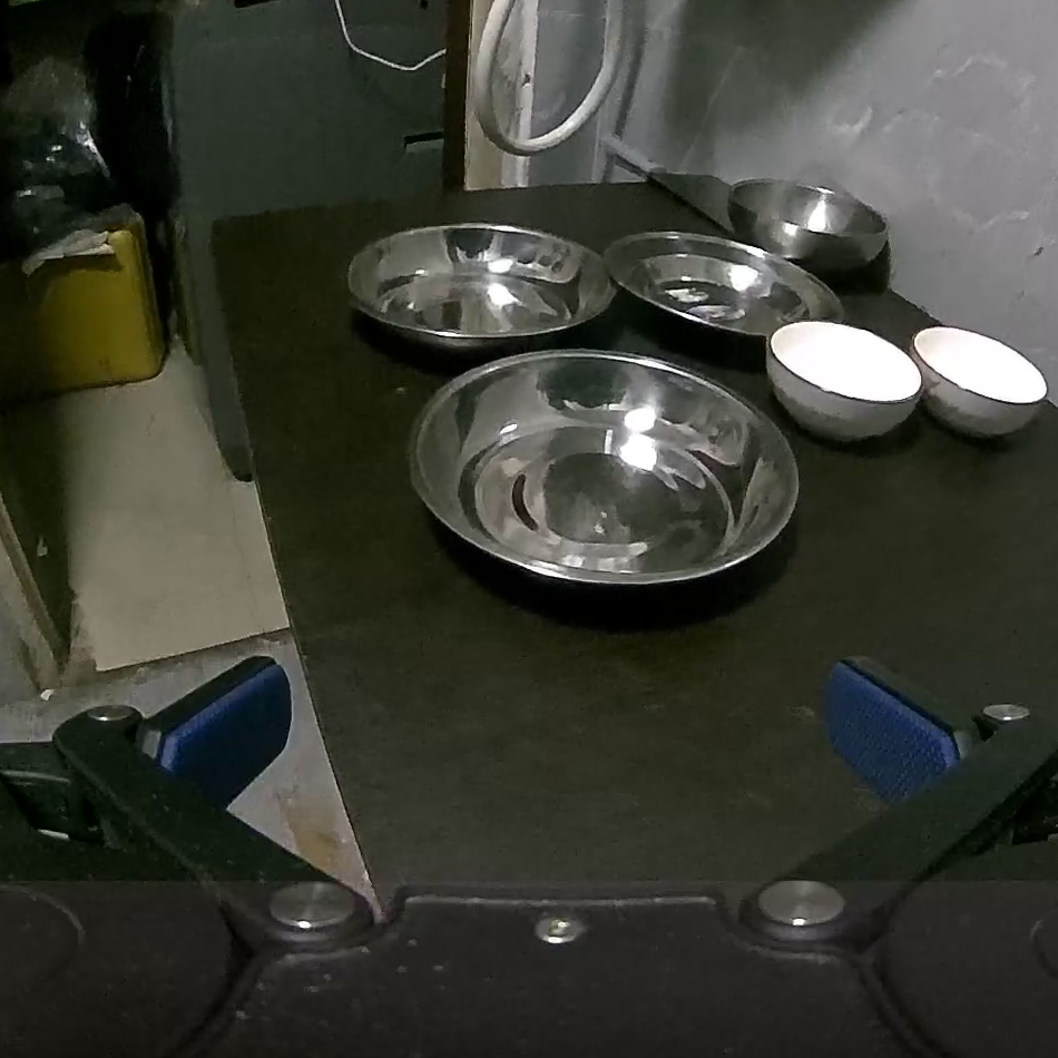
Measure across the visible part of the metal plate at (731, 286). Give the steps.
Physical span ≈ 16.4 cm
Edge pixels: (606, 255), (842, 314)
Span in pixels = √((842 - 606)² + (314 - 255)²) = 243 px
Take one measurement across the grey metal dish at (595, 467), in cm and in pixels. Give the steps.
Physical span ≈ 16.8 cm
Edge pixels: (410, 447), (796, 489)
Span in pixels = √((796 - 410)² + (489 - 447)²) = 388 px
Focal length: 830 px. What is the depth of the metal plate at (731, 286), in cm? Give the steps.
Distance from the camera = focal length × physical span / span in pixels = 830 × 16.4 / 243 = 56.0 cm
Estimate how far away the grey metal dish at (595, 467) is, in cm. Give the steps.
Distance from the camera = focal length × physical span / span in pixels = 830 × 16.8 / 388 = 35.9 cm
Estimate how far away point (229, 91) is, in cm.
112.3
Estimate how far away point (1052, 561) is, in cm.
37.0
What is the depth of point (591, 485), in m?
0.38
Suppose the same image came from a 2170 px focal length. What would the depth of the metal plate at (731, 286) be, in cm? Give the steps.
Distance from the camera = focal length × physical span / span in pixels = 2170 × 16.4 / 243 = 146.5 cm
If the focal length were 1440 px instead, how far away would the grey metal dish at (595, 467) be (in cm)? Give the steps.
Distance from the camera = focal length × physical span / span in pixels = 1440 × 16.8 / 388 = 62.4 cm
